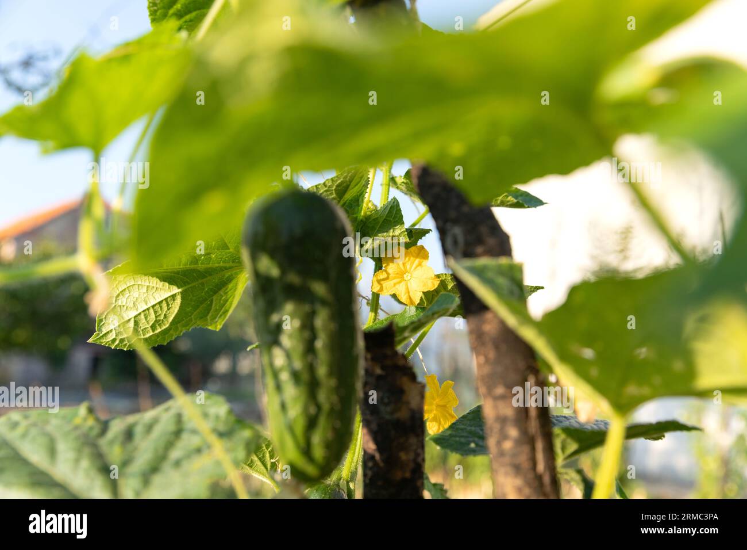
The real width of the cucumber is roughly 3.8 centimeters.
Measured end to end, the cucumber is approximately 11.2 centimeters.
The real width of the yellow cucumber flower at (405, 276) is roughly 4.0 centimeters.
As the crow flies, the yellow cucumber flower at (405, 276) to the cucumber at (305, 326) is 24.3 centimeters.
